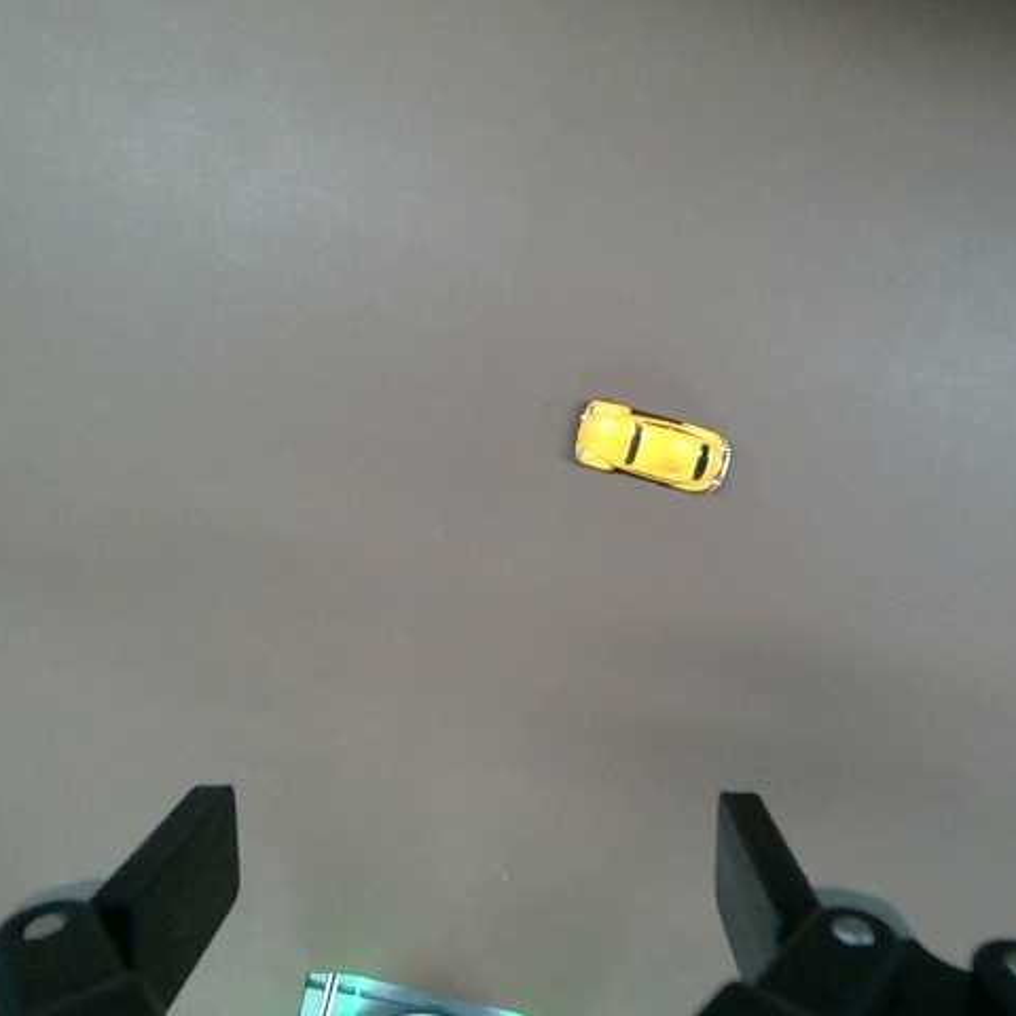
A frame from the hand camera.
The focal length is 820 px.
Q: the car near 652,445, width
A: 4.5 cm
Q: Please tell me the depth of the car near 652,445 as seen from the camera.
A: 57.1 cm
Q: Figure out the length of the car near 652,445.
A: 10.9 cm
